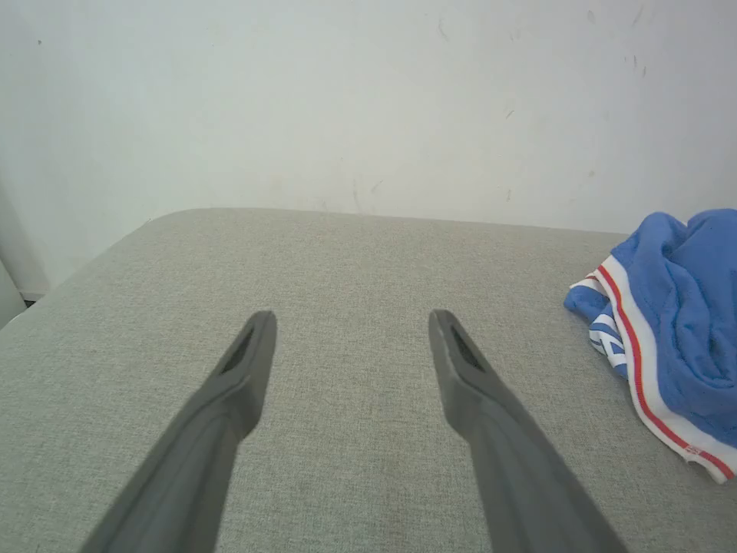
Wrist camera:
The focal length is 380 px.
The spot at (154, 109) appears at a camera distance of 25.1 in.
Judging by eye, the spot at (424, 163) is 25.4 in from the camera.
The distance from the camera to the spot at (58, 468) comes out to 8.4 in.
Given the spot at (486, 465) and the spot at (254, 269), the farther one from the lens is the spot at (254, 269).
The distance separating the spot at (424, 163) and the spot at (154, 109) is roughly 18.6 in.
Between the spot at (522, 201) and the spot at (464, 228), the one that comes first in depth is the spot at (464, 228).
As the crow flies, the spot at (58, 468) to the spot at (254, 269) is 8.2 in.
